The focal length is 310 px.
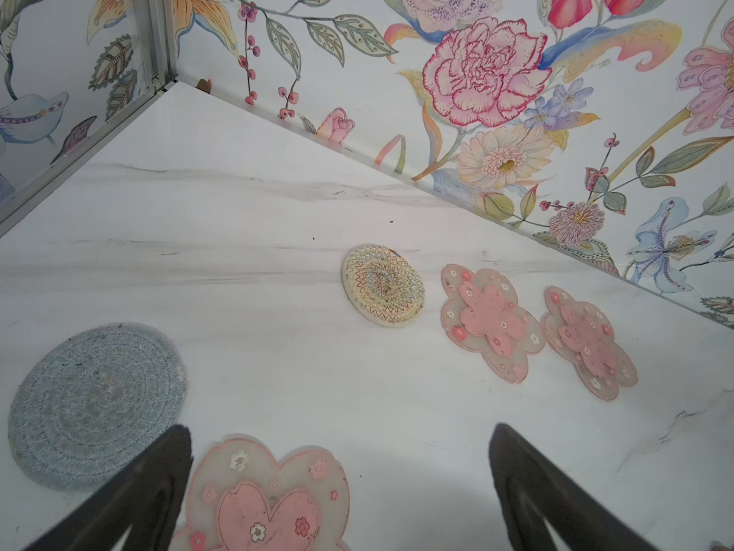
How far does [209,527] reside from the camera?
0.21 meters

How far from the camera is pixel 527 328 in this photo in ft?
1.43

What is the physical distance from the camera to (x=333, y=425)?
27.5 centimetres

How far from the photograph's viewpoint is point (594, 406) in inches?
16.21

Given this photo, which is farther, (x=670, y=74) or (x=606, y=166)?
(x=606, y=166)

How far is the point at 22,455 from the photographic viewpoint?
0.18 m

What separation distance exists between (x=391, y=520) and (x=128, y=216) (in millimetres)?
356

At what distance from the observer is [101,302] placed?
24.6cm

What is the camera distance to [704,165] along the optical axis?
494 mm

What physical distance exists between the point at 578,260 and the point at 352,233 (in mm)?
487

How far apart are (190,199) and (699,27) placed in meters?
0.60

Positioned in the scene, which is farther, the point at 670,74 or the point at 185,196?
the point at 670,74

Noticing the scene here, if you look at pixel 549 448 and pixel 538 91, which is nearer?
pixel 549 448

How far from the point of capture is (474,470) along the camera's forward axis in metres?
0.31

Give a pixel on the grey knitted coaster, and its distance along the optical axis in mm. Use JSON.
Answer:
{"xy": [95, 405], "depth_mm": 211}

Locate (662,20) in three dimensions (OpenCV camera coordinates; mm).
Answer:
(335, -272, 378)

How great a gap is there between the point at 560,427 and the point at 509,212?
13.41 inches

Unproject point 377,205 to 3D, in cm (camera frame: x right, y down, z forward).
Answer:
(1.3, -9.5, 44.9)
